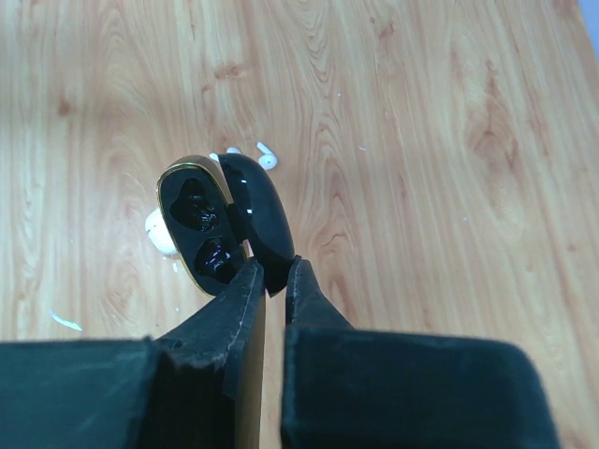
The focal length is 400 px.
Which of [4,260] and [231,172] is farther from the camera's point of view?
[4,260]

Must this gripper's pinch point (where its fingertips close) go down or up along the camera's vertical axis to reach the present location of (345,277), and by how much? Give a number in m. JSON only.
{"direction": "down", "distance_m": 0.033}

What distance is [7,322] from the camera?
13.65 inches

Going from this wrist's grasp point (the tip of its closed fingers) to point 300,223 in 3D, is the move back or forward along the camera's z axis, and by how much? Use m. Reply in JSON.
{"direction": "forward", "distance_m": 0.243}

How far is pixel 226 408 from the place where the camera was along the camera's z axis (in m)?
0.056

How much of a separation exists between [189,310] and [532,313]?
1.076ft

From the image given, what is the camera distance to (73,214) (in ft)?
1.222

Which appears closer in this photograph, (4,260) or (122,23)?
(4,260)

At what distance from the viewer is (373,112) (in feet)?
1.396

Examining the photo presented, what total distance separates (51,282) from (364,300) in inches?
11.39

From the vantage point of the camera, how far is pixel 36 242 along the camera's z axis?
0.364 meters

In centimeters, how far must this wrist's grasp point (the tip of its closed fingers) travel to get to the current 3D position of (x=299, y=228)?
24.2

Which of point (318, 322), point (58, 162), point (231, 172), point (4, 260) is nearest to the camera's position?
point (318, 322)

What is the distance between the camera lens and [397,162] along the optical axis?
0.416m

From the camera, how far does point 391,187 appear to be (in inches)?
16.11

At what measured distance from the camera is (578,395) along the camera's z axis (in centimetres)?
38.2

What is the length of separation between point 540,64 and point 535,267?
23.4cm

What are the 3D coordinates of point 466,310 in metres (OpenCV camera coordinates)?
(0.160, 0.082, 0.389)

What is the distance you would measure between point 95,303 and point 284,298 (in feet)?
1.041

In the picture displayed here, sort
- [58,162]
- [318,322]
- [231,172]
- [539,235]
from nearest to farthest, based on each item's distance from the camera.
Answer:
[318,322] < [231,172] < [58,162] < [539,235]

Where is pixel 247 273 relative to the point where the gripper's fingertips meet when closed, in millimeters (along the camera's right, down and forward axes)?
(-6, -2, -24)

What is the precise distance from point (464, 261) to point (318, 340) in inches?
15.77

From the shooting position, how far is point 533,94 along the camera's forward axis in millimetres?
448

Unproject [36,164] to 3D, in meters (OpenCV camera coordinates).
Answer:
(-0.256, -0.059, 0.379)

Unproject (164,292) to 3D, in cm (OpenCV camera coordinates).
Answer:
(-12.4, 6.2, 36.6)

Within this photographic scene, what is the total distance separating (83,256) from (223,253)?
28.5 cm

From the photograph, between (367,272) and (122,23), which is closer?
(367,272)
